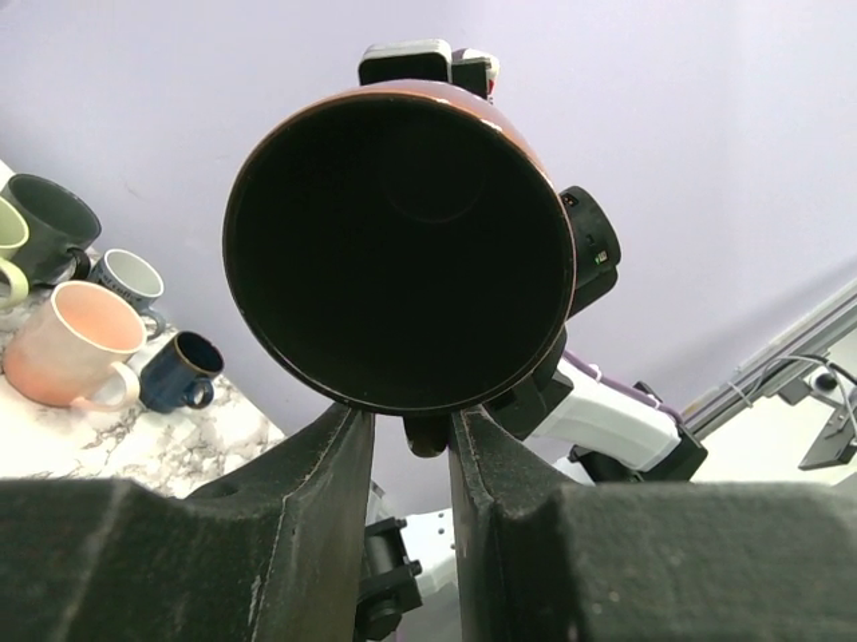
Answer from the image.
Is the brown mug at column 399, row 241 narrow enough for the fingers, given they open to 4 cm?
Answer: No.
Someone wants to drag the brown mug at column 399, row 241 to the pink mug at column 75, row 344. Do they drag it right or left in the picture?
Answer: left
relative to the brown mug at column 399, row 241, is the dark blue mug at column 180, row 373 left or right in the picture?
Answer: left
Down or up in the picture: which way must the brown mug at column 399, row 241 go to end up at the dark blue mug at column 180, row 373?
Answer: down
